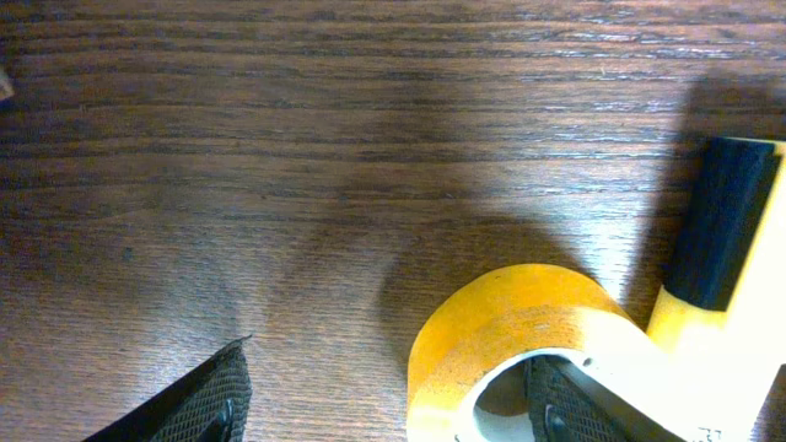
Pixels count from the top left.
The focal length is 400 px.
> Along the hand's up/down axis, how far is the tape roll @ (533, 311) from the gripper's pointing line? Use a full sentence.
In the end effector frame, the vertical misalignment between the approach axis and the tape roll @ (533, 311) is 2.2 centimetres up.
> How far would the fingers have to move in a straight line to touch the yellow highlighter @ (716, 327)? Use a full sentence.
The distance from the fingertips to the yellow highlighter @ (716, 327) is 6.8 centimetres.
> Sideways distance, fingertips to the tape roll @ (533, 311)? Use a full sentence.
The TCP must translate sideways to align with the tape roll @ (533, 311), by 2.8 centimetres right.
